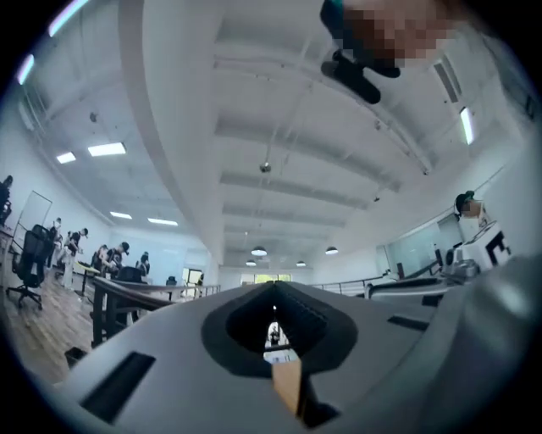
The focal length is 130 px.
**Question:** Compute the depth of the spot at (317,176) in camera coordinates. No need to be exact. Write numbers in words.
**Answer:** Three hundred twelve centimetres

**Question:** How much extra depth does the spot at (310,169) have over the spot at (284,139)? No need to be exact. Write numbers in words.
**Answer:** Sixty-three centimetres

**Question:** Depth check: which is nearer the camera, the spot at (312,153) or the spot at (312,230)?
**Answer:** The spot at (312,153)

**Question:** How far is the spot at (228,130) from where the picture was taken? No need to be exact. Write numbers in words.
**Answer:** Two hundred seven centimetres

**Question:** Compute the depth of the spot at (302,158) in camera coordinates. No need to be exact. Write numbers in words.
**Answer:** Two hundred sixty-three centimetres

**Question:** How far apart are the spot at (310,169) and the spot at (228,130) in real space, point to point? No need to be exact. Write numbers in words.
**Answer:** Two hundred one centimetres

